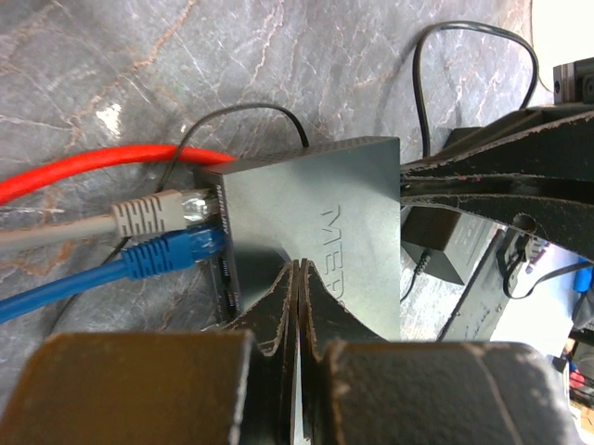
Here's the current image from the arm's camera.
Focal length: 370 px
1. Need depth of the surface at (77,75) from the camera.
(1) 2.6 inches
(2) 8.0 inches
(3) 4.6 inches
3
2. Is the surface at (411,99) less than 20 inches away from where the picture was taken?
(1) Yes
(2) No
1
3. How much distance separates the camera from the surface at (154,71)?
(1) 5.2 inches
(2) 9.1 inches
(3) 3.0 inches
1
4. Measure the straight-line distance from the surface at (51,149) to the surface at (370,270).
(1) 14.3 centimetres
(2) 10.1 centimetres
1
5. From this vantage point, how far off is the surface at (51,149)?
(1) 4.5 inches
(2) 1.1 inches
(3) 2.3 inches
1
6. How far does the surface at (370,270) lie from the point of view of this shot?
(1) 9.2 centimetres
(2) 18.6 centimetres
2
